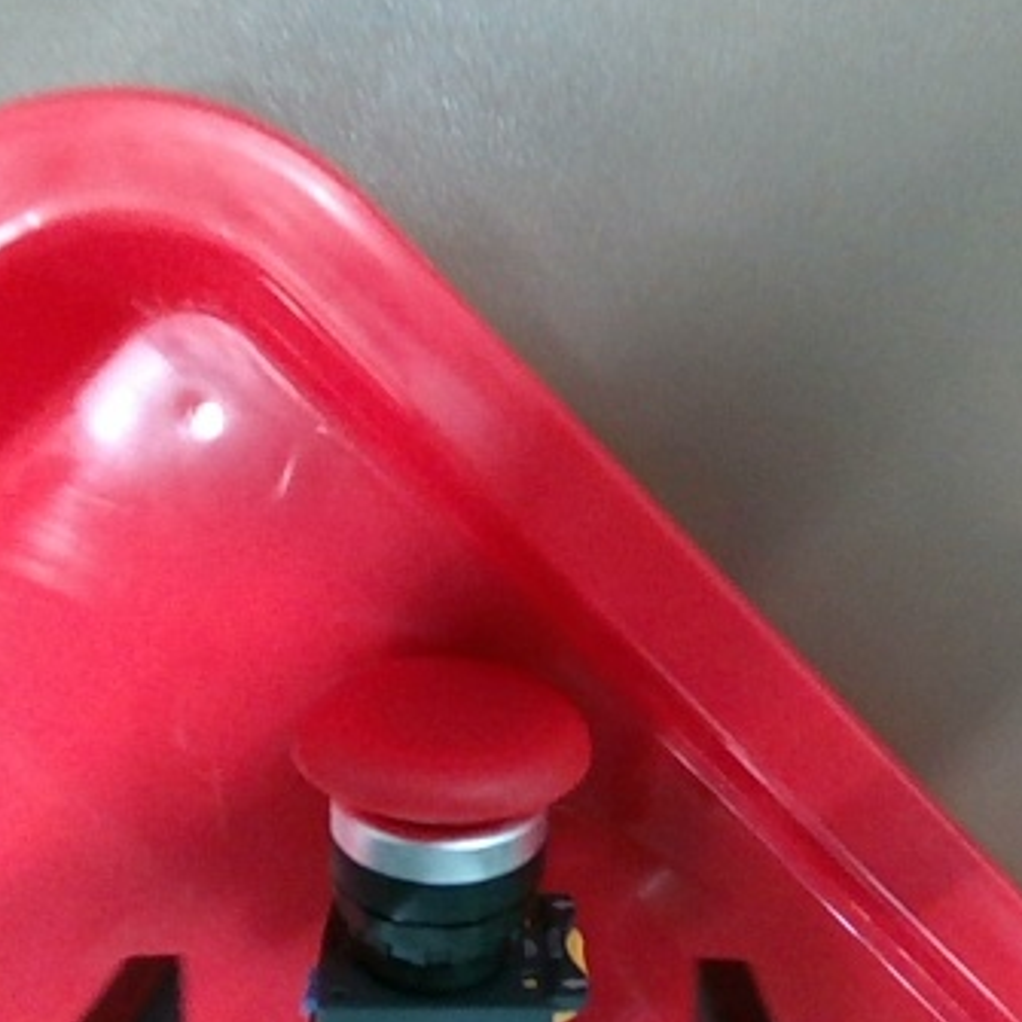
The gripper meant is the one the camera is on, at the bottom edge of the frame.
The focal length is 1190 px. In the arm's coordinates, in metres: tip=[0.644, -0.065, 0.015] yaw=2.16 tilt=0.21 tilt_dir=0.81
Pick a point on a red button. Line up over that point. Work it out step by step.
Red button: at (434, 950)
Where the gripper would land: (438, 1009)
Offset right in the image ≈ 0.000 m
Offset up in the image ≈ 0.016 m
Image right, in the arm's axes = (cos(yaw), sin(yaw)) = (cos(2.16), sin(2.16)) = (-0.556, 0.831)
Image up, in the arm's axes = (-sin(yaw), cos(yaw)) = (-0.831, -0.556)
Move = offset right × image right + offset up × image up = 0.000 × (-0.556, 0.831) + 0.016 × (-0.831, -0.556) = (-0.013, -0.009) m
Goal = tip + move = (0.644, -0.065) + (-0.013, -0.009) = (0.631, -0.074) m
Distance to move = √((-0.013)² + (-0.009)²) = 0.016 m
Lined up already (within 0.02 m)? 0.016 < 0.02, so yes
